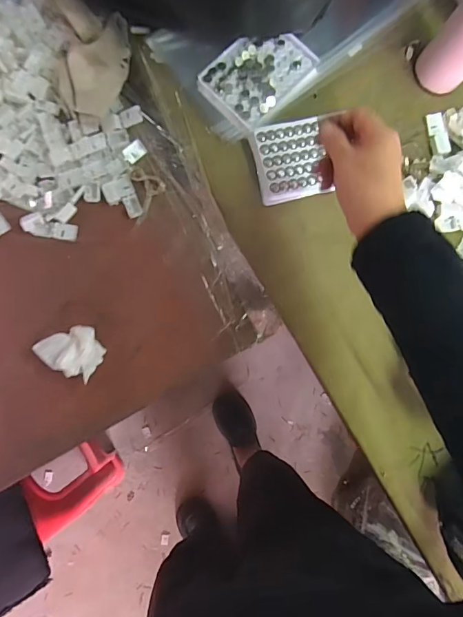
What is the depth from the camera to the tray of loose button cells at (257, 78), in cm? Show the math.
Edges: (220, 113), (299, 39)
Real size across the line of sight ~ 13.5 cm
Size in the image = sqrt((299 - 220)**2 + (113 - 39)**2) = 108 px
Focal length ~ 410 px
Depth = focal length * real size / size in the image = 410 * 13.5 / 108 = 51.2 cm
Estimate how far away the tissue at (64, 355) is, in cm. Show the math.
Edges: (34, 344), (87, 383)
Real size across the line of sight ~ 7.9 cm
Size in the image = sqrt((87 - 34)**2 + (383 - 344)**2) = 66 px
Depth = focal length * real size / size in the image = 410 * 7.9 / 66 = 49.1 cm
